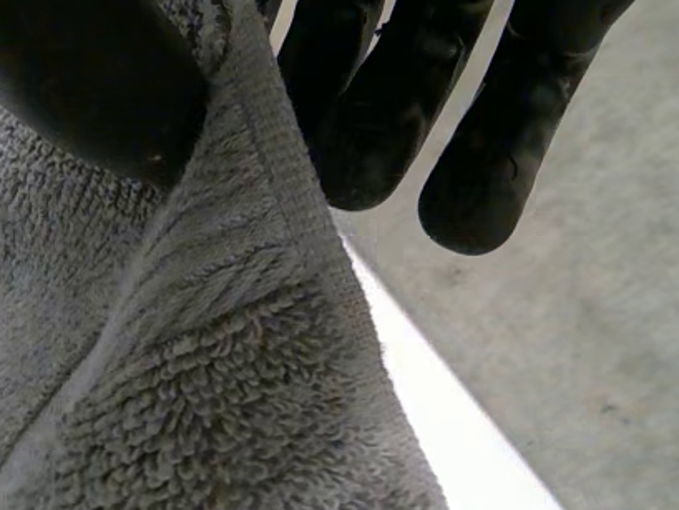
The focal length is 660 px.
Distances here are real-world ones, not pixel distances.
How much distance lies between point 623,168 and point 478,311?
0.202m

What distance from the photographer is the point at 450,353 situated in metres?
0.752

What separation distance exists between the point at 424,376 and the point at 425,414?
0.181 feet

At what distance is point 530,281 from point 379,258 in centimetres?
17.2

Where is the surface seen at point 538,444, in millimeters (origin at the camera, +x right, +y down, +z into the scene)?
(208, 200, 715)

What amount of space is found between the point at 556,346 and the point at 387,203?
23.9 centimetres

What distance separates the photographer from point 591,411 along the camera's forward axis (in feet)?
2.258

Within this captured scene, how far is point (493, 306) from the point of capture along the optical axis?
0.726m

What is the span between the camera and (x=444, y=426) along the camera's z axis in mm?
666

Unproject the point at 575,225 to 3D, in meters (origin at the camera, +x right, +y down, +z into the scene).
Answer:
(0.232, -0.030, 0.680)

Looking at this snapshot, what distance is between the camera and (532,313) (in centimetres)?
70.7

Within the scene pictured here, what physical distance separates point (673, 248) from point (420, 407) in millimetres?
278

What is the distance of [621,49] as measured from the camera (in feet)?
2.125

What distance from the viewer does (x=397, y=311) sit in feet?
2.506

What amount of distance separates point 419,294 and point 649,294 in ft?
0.759

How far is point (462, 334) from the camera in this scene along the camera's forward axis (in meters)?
0.744

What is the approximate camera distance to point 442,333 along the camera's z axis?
75.5 centimetres

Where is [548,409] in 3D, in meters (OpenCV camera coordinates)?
(0.216, 0.161, 0.707)
